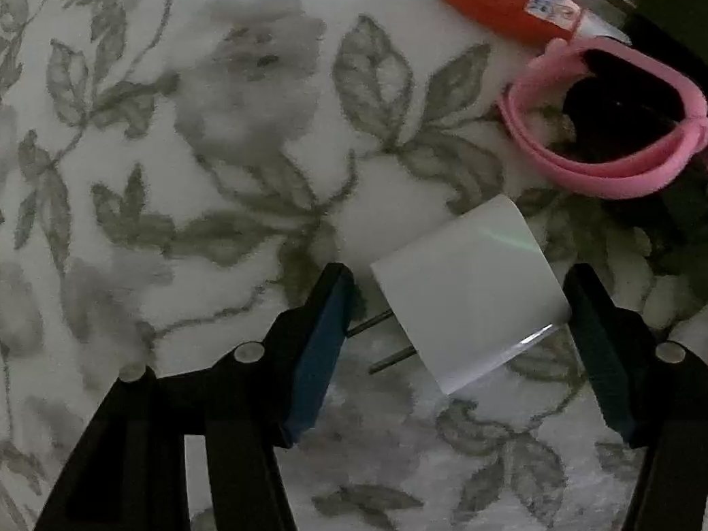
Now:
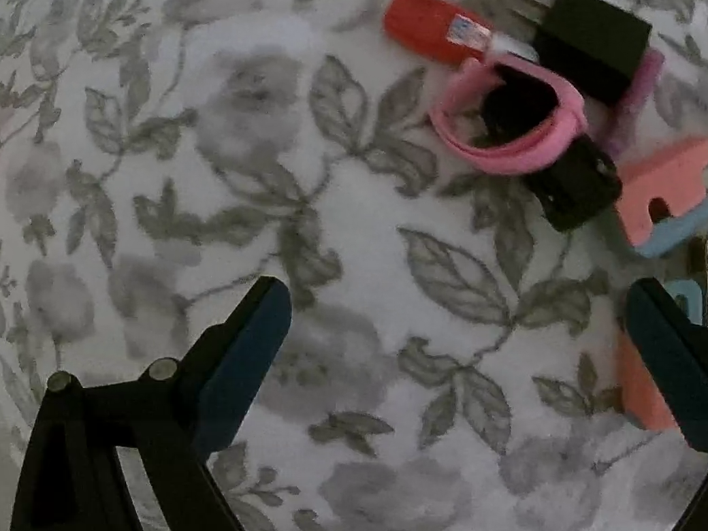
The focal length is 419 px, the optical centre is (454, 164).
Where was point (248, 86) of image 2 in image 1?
[250, 46]
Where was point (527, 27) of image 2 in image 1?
[617, 10]
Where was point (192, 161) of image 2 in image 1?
[169, 143]
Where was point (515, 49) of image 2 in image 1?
[611, 34]
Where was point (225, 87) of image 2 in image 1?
[220, 46]
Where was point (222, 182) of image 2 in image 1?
[205, 176]
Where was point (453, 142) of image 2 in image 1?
[534, 147]
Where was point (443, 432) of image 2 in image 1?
[484, 507]
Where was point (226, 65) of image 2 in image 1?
[224, 17]
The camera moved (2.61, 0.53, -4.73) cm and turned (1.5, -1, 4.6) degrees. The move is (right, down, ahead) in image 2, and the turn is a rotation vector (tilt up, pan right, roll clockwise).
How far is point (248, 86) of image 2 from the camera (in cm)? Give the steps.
In image 1: (250, 46)
Lens distortion: too large to triangulate
Depth by eye ≈ 18.5 cm
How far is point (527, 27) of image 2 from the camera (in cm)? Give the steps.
In image 1: (617, 10)
Lens distortion: too large to triangulate
Depth by eye ≈ 19.7 cm
